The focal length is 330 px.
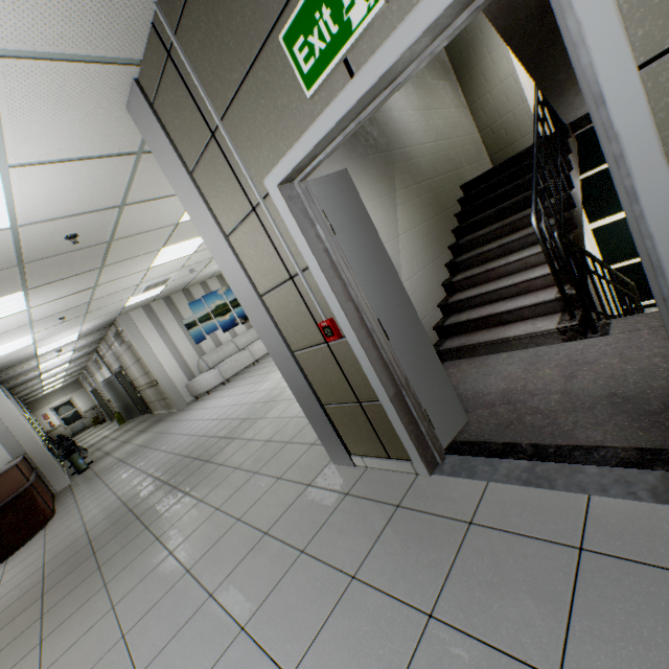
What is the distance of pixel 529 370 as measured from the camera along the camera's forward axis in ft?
9.35

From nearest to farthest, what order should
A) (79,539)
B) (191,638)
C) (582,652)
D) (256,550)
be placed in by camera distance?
(582,652)
(191,638)
(256,550)
(79,539)

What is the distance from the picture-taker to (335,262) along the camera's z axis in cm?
209

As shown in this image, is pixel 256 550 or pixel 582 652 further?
pixel 256 550

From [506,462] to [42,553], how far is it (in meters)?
6.20

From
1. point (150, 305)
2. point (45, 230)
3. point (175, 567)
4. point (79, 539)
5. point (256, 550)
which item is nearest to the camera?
point (256, 550)

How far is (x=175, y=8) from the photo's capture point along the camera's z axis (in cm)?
182

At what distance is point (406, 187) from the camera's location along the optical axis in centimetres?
437

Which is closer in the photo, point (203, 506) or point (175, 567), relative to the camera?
point (175, 567)

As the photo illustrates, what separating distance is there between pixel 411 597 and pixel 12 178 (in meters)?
3.87

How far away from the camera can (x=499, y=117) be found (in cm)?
616

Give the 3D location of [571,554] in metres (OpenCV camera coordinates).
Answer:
(1.01, 0.94, 1.42)

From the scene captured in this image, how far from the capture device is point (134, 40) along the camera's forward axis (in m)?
2.02

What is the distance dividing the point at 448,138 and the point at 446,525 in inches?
229

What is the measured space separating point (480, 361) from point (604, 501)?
1978mm

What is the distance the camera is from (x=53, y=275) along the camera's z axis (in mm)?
4660

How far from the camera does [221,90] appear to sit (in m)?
1.88

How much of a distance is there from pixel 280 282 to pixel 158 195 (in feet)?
9.02

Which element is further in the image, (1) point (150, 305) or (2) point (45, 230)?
(1) point (150, 305)

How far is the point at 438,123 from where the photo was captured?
17.7ft

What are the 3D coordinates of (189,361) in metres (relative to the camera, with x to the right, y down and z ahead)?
(-4.63, 0.85, 10.69)

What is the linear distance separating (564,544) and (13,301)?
6680 millimetres

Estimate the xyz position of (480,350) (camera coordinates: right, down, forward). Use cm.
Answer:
(154, 17, 354)
